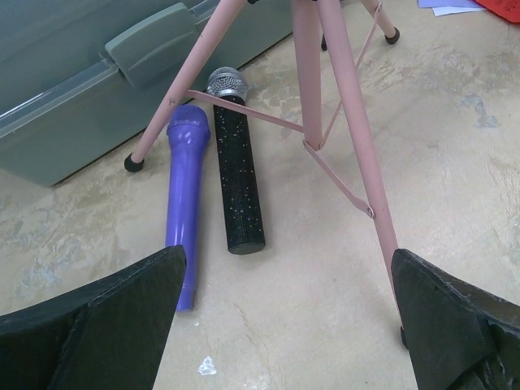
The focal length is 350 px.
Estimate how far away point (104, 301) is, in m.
0.087
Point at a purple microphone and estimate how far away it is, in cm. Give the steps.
Position in the image: (185, 187)
Opposite edges: (185, 310), (189, 104)
Size in pixels = √((189 − 185)² + (310 − 104)²) = 206 px
True size ≈ 23.0 cm
Distance from the camera = focal length × true size ÷ size in pixels = 350 × 23.0 ÷ 206 = 39.1 cm
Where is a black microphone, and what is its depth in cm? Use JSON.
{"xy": [236, 175], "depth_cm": 37.7}
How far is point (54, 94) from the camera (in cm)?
33.6
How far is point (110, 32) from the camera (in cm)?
33.6
